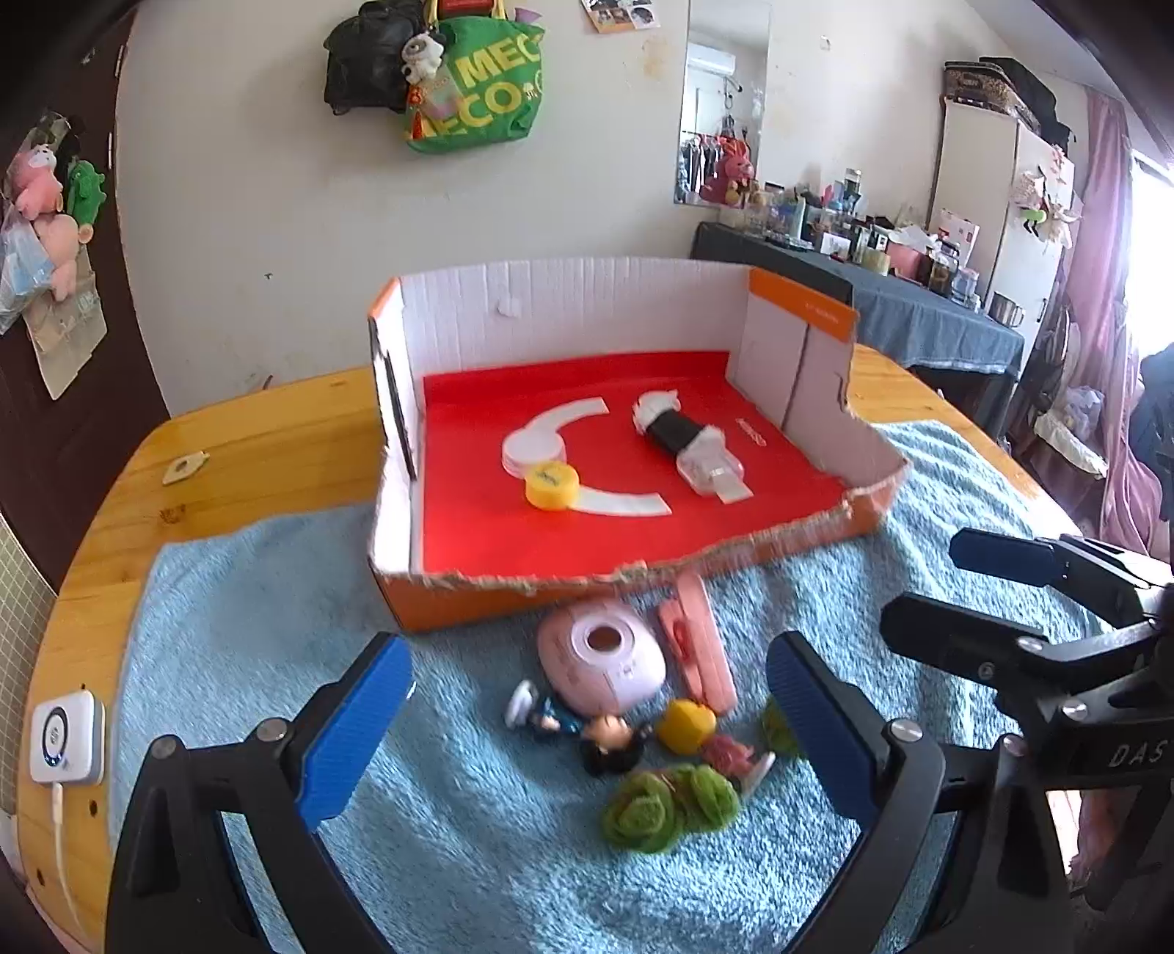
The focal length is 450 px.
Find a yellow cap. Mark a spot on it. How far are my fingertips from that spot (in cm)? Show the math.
Where the fingertips would meet: pixel (585, 626), depth ≈ 13.1 cm
Yellow cap: pixel (551, 487), depth ≈ 24.3 cm
Forward = object depth - fingertip depth = 24.3 - 13.1 = 11.2 cm
Right of the fingertips ≈ -1.9 cm
Down from the fingertips ≈ -4.6 cm
Straight-line distance = sqrt(forward^2 + right^2 + down^2) = sqrt(11.2^2 + (-1.9)^2 + (-4.6)^2) = 12.3 cm
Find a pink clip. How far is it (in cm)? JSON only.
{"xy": [698, 649], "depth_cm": 16.8}
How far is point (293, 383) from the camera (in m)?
0.391
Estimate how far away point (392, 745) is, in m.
0.150
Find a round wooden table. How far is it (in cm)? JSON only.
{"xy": [243, 456], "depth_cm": 29.8}
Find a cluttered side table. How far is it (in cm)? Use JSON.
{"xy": [916, 293], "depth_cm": 88.9}
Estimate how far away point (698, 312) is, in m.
0.333
